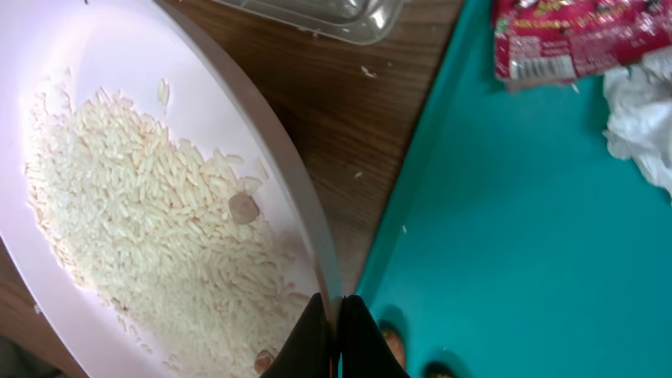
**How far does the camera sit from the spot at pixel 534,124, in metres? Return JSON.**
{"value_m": 0.226}

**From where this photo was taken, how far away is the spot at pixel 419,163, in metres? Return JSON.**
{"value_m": 0.252}

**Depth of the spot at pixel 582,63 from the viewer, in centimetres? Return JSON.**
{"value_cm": 19.3}

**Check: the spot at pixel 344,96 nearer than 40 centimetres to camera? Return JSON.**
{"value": true}

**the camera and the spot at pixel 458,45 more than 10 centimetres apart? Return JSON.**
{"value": true}

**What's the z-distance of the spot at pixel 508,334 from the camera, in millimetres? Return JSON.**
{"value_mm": 263}

